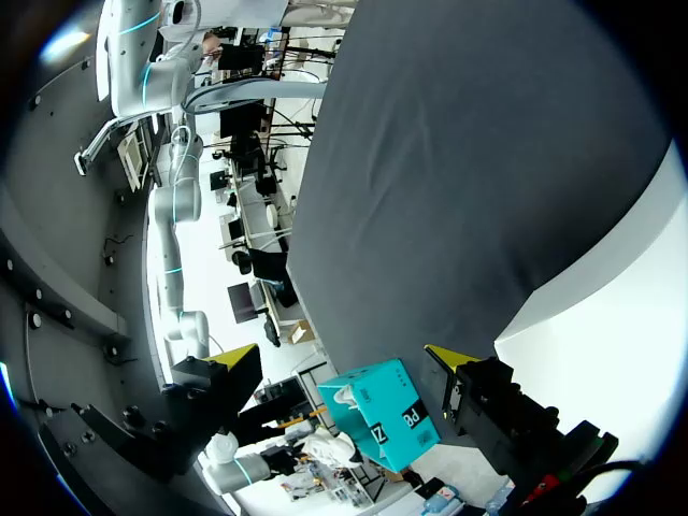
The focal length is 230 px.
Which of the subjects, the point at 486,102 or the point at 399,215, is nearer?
the point at 486,102

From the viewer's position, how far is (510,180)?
21.9 cm

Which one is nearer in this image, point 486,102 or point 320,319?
point 486,102

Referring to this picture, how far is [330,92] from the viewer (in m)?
0.489

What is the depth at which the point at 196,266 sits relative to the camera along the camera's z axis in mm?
3286

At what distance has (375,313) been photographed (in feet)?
1.936

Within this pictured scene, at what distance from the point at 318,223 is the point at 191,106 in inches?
29.81

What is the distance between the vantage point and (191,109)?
2.032ft

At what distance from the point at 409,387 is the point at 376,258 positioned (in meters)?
0.341

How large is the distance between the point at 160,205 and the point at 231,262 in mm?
3308

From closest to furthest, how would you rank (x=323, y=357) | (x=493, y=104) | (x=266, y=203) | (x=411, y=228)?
(x=493, y=104) → (x=411, y=228) → (x=323, y=357) → (x=266, y=203)

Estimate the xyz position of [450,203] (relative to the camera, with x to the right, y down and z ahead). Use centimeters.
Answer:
(16.9, -9.3, 31.5)

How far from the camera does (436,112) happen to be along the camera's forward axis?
10.85 inches

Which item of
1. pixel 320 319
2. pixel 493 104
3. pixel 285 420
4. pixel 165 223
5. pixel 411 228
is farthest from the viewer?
pixel 285 420

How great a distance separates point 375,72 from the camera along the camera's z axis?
0.342 metres

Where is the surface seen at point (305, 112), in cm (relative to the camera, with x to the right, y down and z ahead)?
(-44.4, -186.3, 232.2)

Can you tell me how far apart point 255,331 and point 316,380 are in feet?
3.856

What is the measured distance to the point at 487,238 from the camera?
0.274 m

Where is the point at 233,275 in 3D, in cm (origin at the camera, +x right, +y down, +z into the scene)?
(-178.5, 19.9, 345.2)

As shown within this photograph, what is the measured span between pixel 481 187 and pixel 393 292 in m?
0.303

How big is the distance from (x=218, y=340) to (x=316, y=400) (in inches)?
67.05

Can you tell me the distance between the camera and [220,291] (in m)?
3.251

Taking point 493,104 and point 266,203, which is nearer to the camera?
point 493,104
